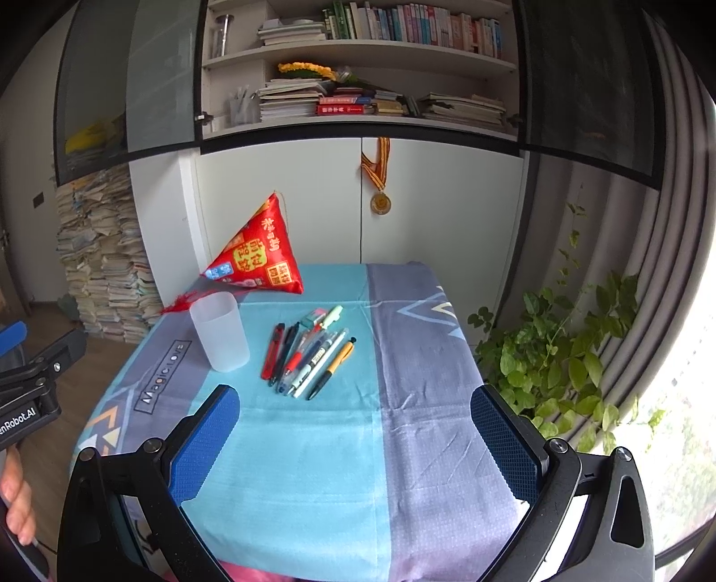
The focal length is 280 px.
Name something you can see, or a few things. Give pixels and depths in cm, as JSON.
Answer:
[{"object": "red pyramid-shaped pouch", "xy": [257, 253], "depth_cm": 49.4}, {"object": "pale green correction tape", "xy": [332, 317], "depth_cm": 46.6}, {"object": "red utility knife", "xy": [273, 352], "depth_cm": 40.1}, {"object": "cloth-covered table", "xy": [313, 470], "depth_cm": 25.1}, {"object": "leafy plant", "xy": [560, 349], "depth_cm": 50.2}, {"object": "frosted plastic cup", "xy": [220, 331], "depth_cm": 33.4}]

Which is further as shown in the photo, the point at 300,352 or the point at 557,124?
the point at 557,124

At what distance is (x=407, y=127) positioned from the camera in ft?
2.162

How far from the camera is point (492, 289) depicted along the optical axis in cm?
93.2

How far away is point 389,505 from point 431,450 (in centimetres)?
8.1

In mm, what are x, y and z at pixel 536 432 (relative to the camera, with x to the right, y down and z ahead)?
(59, 41, 68)

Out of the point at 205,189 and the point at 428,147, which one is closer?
the point at 428,147

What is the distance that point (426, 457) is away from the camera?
263 mm

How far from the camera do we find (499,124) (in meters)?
0.700

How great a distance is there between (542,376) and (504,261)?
18.86 inches

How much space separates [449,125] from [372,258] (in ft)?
1.605

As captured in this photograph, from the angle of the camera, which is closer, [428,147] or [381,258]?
[428,147]

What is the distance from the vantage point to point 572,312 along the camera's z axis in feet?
1.640

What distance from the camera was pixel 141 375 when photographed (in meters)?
0.336

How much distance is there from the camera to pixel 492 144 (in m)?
0.669

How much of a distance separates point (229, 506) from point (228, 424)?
0.673 feet

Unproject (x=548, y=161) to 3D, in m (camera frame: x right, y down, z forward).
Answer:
(0.618, -0.463, 0.632)

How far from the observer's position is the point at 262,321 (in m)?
0.470
